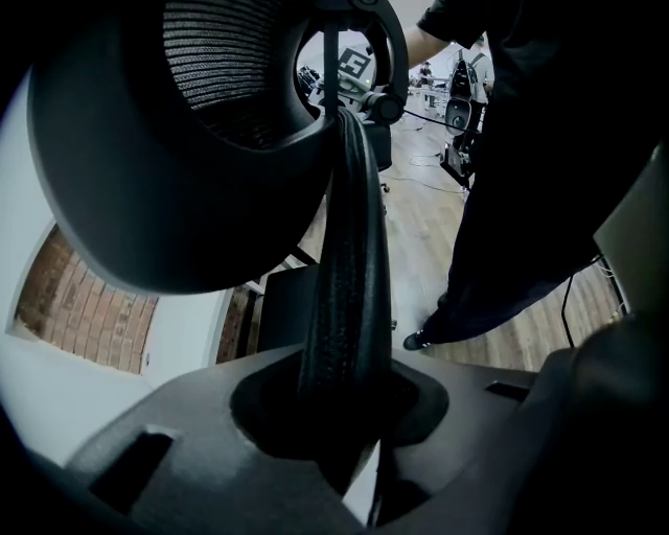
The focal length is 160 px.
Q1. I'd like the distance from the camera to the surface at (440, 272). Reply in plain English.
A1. Along the camera's viewing axis, the surface at (440, 272) is 0.993 m out.

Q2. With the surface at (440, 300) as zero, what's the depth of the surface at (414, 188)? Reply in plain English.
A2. The camera's distance to the surface at (414, 188) is greater than its distance to the surface at (440, 300) by 0.613 m.

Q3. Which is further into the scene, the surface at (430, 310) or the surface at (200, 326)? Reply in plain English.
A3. For the surface at (430, 310) versus the surface at (200, 326), the deeper object is the surface at (430, 310).

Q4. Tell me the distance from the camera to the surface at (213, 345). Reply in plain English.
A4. In this image, the depth of the surface at (213, 345) is roughly 0.385 m.

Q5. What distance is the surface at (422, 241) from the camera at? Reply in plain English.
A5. The surface at (422, 241) sits 1.154 m from the camera.

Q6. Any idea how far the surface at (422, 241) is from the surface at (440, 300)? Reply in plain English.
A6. distance from the surface at (422, 241) to the surface at (440, 300) is roughly 0.497 m

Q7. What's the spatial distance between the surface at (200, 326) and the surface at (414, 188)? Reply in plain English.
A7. distance from the surface at (200, 326) to the surface at (414, 188) is roughly 1.964 m

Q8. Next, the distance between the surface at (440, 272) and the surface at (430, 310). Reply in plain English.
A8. Going straight from the surface at (440, 272) to the surface at (430, 310) covers 0.295 m.

